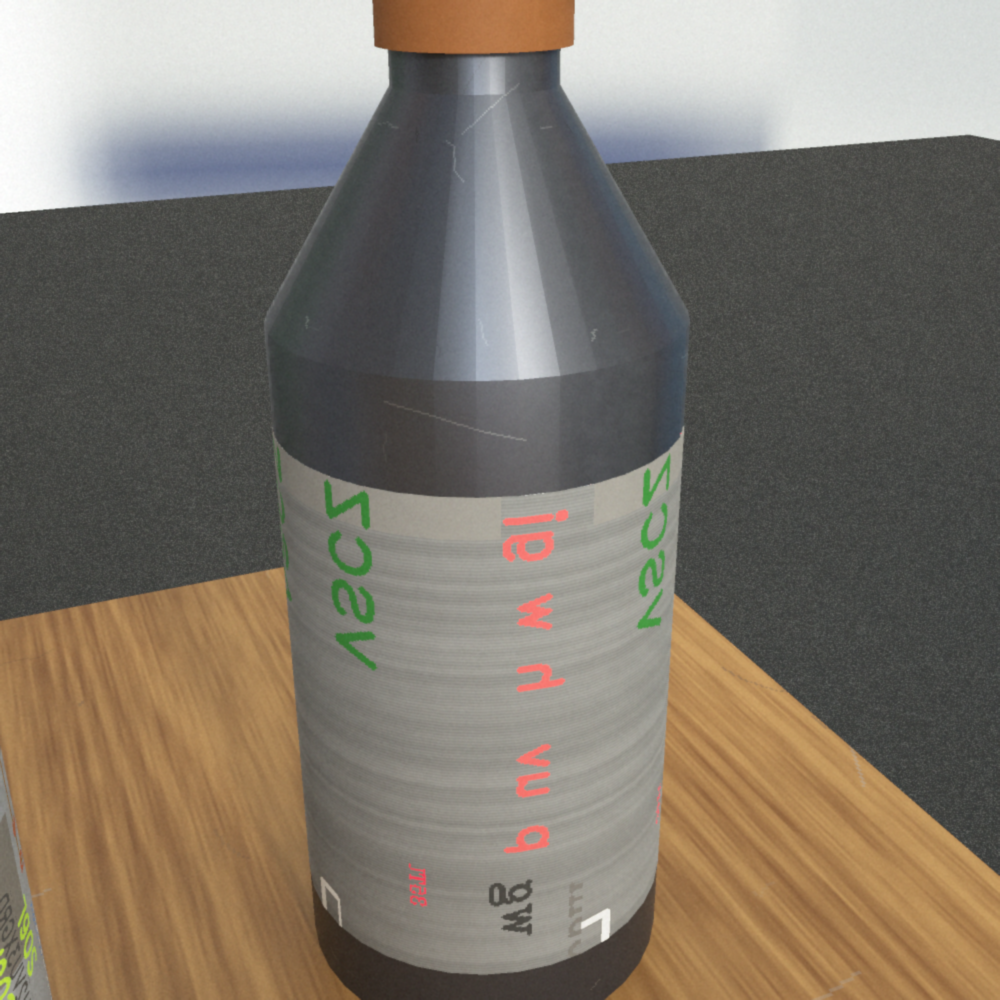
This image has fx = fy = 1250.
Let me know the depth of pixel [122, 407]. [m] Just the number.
2.472
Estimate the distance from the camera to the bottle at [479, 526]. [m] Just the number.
0.183
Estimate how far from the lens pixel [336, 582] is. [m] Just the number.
0.196
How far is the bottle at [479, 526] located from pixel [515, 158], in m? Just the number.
0.053
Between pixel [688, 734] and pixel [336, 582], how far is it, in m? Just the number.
0.142
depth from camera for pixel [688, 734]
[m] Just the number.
0.310
